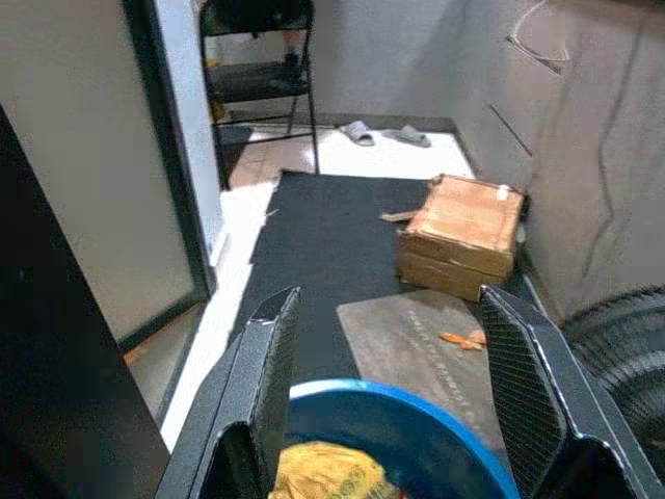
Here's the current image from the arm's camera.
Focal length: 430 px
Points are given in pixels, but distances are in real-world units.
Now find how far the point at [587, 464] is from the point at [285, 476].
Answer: Approximately 0.43m
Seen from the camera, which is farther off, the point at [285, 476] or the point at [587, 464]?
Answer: The point at [285, 476]
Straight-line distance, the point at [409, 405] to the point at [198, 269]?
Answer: Approximately 0.83m
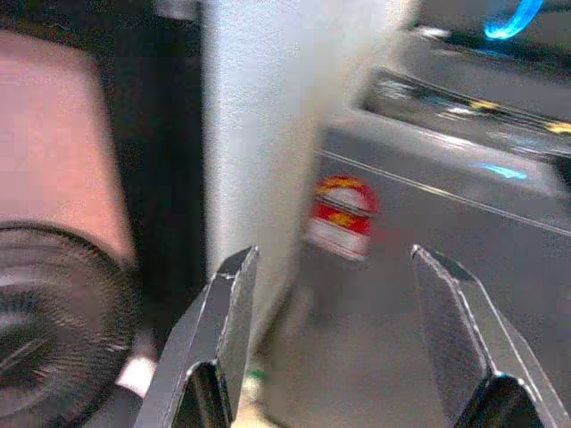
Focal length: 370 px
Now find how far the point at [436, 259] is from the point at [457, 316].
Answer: Approximately 0.02m
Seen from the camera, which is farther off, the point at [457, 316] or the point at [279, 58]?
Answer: The point at [279, 58]
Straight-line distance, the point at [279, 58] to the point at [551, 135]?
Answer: Approximately 0.31m
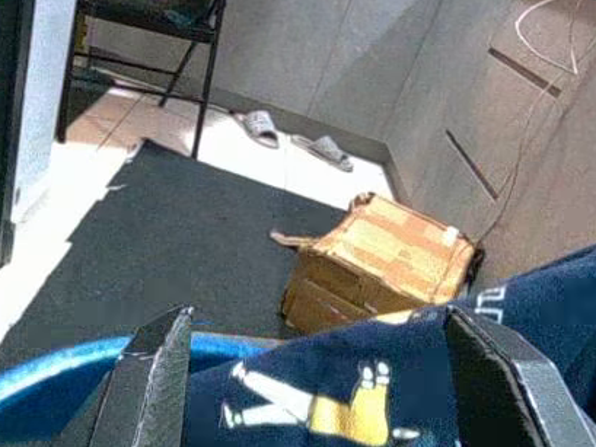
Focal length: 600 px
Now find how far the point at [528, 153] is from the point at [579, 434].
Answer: Approximately 1.27m
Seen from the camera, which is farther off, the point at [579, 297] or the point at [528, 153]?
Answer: The point at [528, 153]
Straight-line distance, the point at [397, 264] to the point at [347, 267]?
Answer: Approximately 0.11m
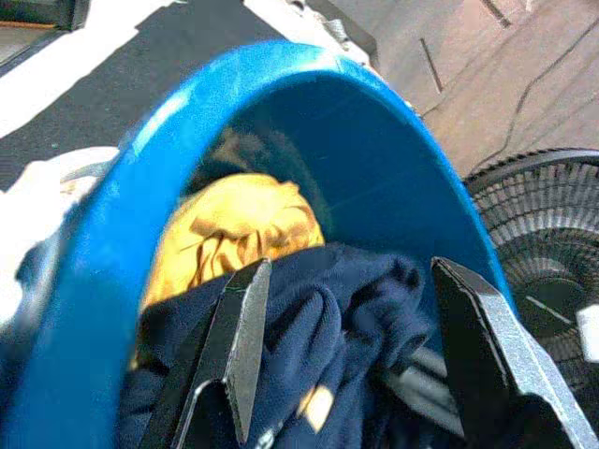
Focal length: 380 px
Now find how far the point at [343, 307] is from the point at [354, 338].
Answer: Approximately 0.02m
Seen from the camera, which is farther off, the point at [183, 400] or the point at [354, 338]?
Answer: The point at [354, 338]
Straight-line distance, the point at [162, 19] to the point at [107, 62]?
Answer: Approximately 0.30m
